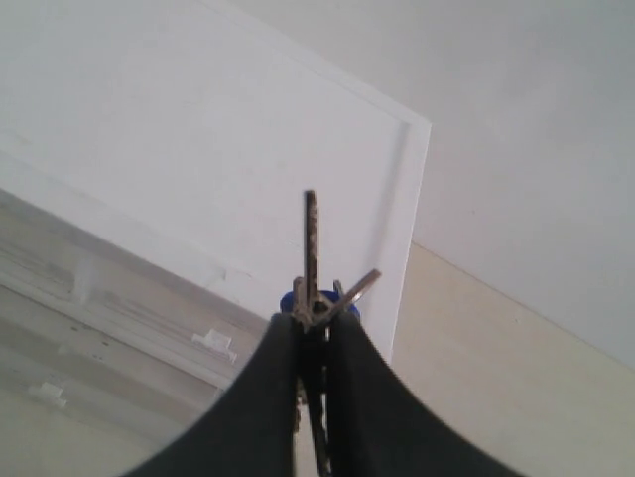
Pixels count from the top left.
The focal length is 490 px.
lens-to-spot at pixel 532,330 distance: 27.3 inches
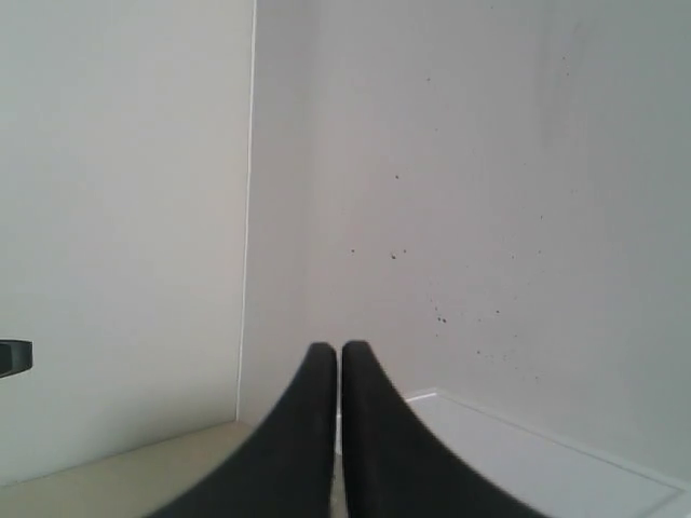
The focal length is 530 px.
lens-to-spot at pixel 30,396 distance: 32.3 inches
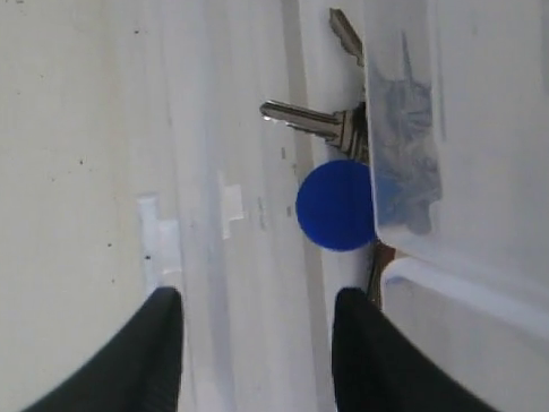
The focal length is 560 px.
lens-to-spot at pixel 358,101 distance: 11.1 inches
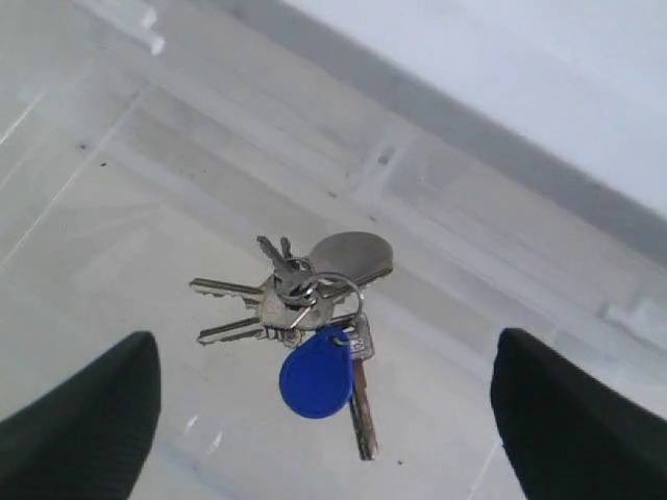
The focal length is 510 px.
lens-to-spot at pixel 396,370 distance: 12.4 inches
